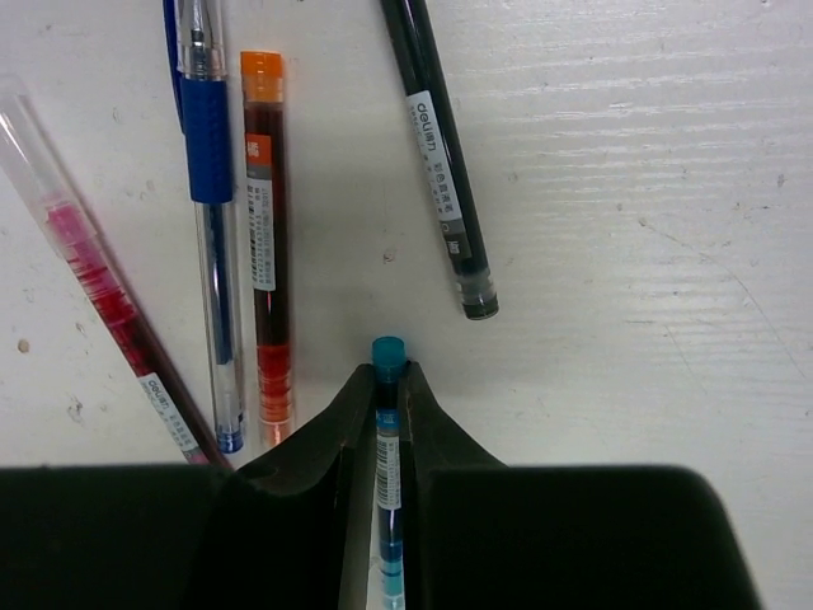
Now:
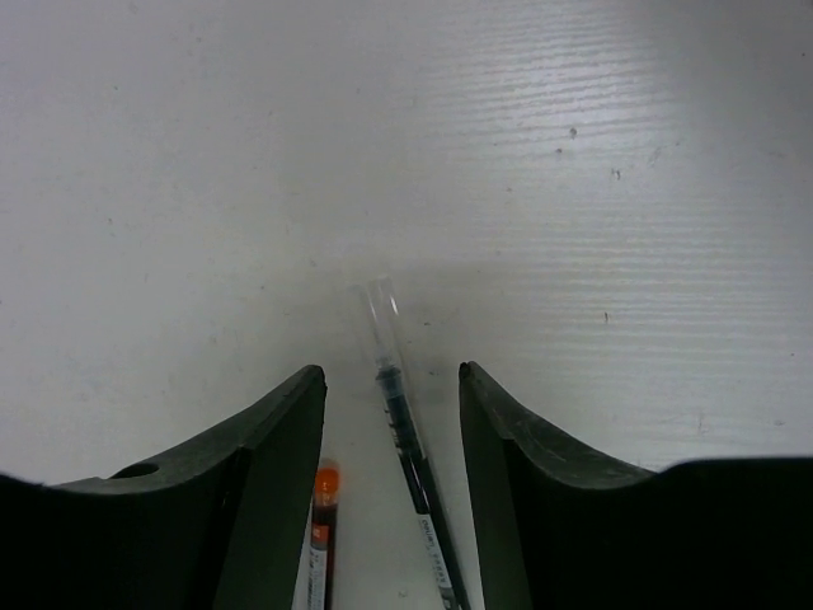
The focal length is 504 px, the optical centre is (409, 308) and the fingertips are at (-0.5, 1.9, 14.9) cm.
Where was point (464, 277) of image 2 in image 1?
out of view
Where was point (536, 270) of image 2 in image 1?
out of view
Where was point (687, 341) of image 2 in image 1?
out of view
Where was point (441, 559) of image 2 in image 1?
[448, 175]
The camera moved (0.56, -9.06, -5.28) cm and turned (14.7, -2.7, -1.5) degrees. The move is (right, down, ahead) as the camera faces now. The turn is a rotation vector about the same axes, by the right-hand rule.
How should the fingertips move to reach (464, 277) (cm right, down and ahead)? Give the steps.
In image 1: out of view, so can't triangulate
Depth ≈ 16.5 cm
Right of the camera = (x - centre x) * depth / focal length = (464 - 409) * 16.5 / 504 = 1.8 cm
Down from the camera = (y - centre y) * depth / focal length = (277 - 308) * 16.5 / 504 = -1.0 cm
Offset = (right, down, depth) - fingertips = (1.8, -1.0, 16.5) - (-0.5, 1.9, 14.9) = (2.3, -2.9, 1.6) cm
Would the fingertips close on that exact spot? no
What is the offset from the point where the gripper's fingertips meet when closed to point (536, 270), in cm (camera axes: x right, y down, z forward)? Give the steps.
In image 1: out of view, so can't triangulate
Depth ≈ 16.1 cm
Right of the camera = (x - centre x) * depth / focal length = (536 - 409) * 16.1 / 504 = 4.1 cm
Down from the camera = (y - centre y) * depth / focal length = (270 - 308) * 16.1 / 504 = -1.2 cm
Offset = (right, down, depth) - fingertips = (4.1, -1.2, 16.1) - (-0.5, 1.9, 14.9) = (4.6, -3.1, 1.2) cm
Would the fingertips close on that exact spot? no
